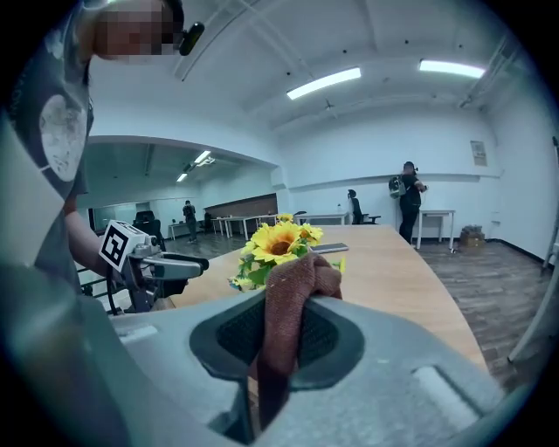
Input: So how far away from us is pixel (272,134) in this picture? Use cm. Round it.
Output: I'd say 323 centimeters.
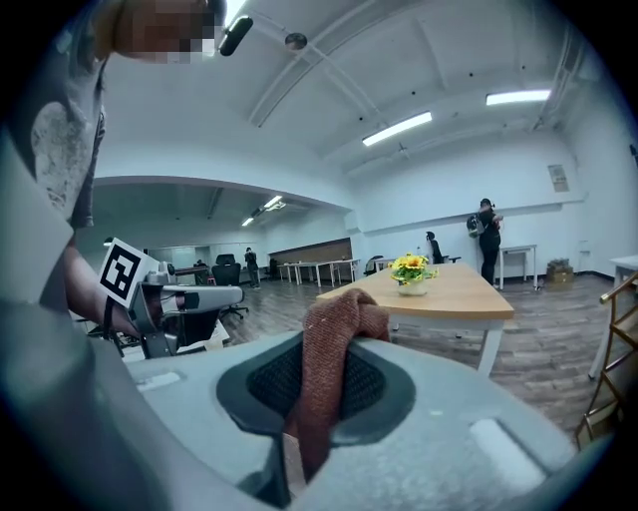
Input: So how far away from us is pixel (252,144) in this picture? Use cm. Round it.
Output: I'd say 207 centimeters.
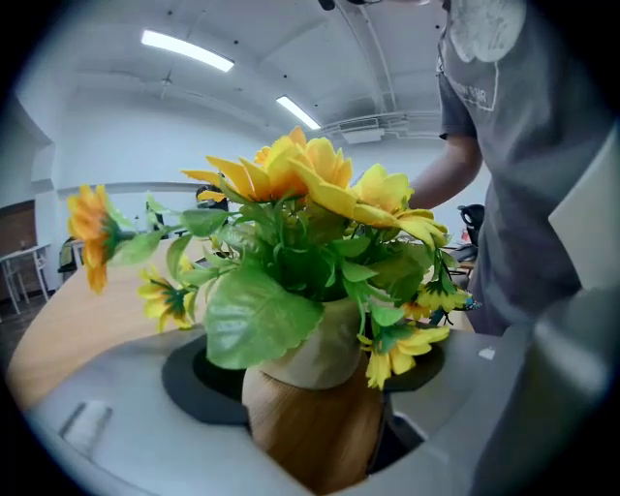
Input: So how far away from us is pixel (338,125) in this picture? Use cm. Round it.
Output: I'd say 293 centimeters.
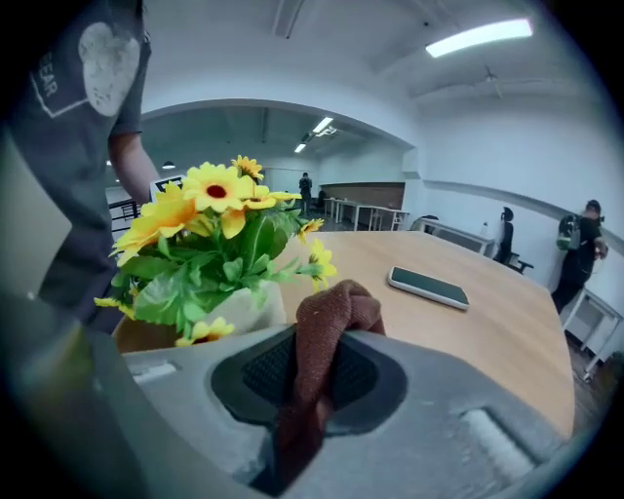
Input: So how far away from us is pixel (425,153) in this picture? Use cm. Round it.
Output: I'd say 226 centimeters.
